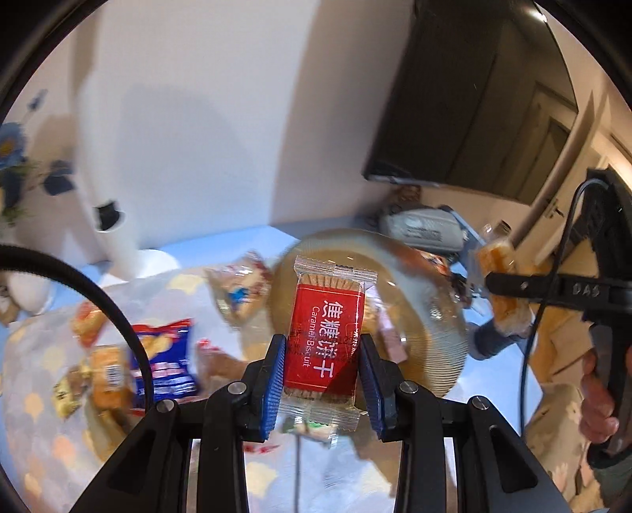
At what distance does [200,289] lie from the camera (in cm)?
30.9

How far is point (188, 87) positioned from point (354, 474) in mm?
504

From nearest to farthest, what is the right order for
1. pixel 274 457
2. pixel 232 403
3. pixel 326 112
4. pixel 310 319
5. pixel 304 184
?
pixel 232 403 < pixel 310 319 < pixel 274 457 < pixel 326 112 < pixel 304 184

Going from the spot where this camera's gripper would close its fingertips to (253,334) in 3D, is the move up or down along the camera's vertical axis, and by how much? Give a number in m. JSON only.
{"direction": "down", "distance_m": 0.039}

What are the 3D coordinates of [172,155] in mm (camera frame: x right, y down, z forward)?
(-203, -168, 263)

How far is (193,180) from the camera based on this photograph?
31.0 cm

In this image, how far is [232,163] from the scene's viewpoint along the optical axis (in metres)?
0.32

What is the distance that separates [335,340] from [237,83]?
0.32 meters

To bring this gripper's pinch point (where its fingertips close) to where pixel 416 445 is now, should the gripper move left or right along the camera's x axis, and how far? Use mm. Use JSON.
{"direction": "right", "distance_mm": 27}

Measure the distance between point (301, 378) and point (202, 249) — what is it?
13.57 inches

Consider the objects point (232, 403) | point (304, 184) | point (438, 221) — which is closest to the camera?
point (232, 403)

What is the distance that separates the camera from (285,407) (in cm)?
10.8

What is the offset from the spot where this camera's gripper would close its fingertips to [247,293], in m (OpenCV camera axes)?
(-0.090, -0.015, 0.166)

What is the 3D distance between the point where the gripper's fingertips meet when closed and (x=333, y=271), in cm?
3.9

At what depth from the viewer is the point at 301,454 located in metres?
0.22

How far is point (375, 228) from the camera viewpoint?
52.9cm

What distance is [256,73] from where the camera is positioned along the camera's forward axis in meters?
0.23

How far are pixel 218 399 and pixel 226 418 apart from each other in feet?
0.03

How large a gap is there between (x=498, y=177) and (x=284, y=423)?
2.169 feet

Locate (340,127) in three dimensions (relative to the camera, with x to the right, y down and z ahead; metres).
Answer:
(0.035, -0.244, 0.343)

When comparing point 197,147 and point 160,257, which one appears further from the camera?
point 160,257

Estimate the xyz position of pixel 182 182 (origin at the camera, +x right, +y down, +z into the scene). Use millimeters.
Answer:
(-203, -141, 302)

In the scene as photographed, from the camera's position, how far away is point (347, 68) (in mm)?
260

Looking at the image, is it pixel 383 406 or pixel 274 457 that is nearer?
pixel 383 406

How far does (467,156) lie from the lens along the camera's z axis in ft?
1.15

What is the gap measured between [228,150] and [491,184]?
1.864ft

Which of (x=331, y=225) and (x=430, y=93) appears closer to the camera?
(x=430, y=93)
